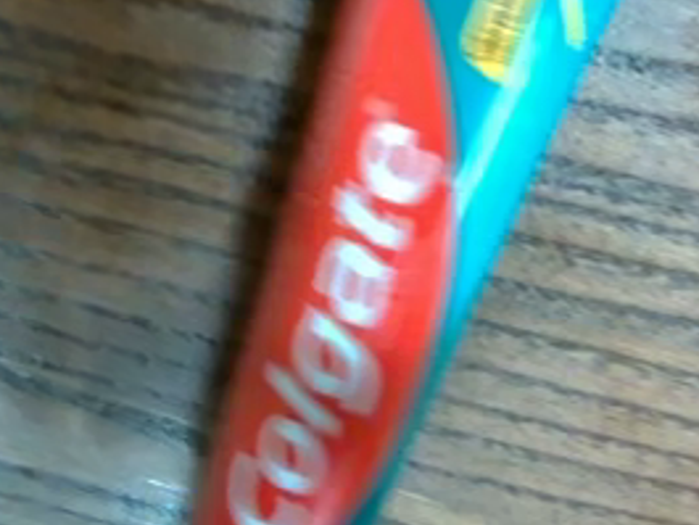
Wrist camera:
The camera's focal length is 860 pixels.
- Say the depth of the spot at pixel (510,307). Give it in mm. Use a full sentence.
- The spot at pixel (510,307) sits 111 mm from the camera.
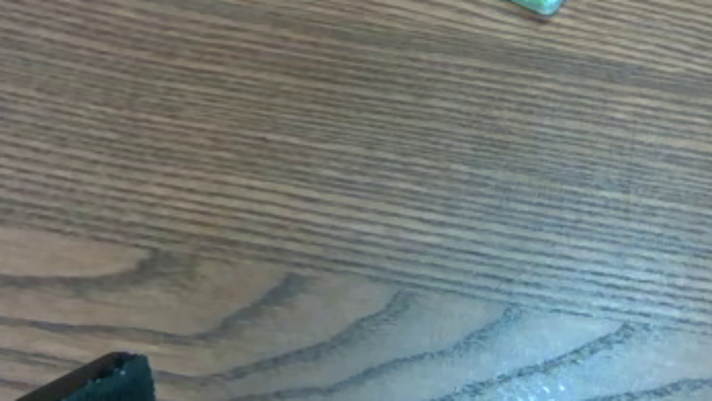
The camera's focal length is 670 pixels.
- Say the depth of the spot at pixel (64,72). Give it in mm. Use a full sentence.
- The spot at pixel (64,72) sits 224 mm from the camera.
